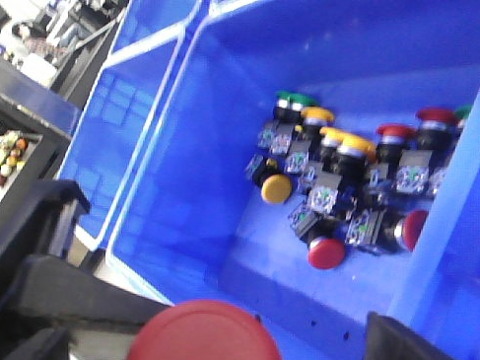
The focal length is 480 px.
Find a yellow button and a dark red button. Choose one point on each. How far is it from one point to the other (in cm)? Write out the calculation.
Yellow button: at (276, 189), depth ≈ 58.6 cm
Dark red button: at (326, 253), depth ≈ 48.5 cm
Gap in the image plane ≈ 8.0 cm
Depth gap = 58.6 - 48.5 = 10.1 cm
Straight-line distance = sqrt(gap in the image plane^2 + depth gap^2) = sqrt(8.0^2 + 10.1^2) = 12.9 cm
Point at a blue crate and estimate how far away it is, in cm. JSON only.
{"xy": [197, 234], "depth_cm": 63.5}
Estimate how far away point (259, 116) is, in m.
0.645
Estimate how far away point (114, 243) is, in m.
0.587
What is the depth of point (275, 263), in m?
0.573
